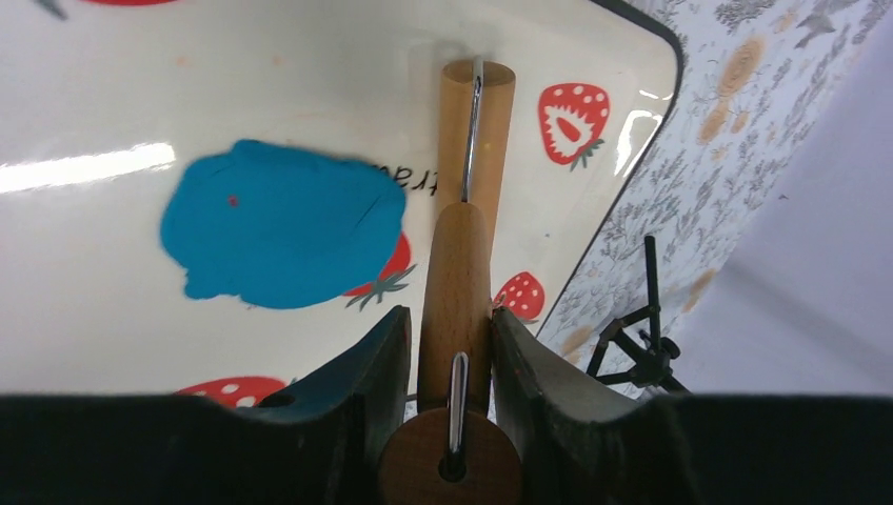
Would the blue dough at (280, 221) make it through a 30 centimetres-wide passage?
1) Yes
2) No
1)
